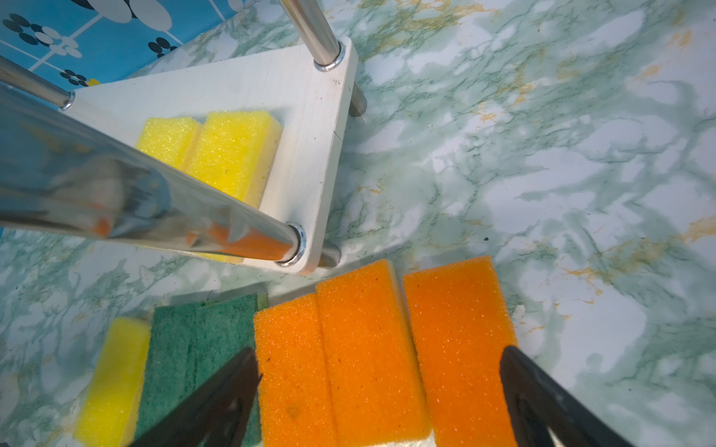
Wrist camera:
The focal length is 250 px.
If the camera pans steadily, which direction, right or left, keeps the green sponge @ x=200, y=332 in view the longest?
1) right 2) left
2)
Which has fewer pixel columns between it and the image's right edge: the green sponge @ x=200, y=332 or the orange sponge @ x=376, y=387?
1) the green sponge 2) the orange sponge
2)
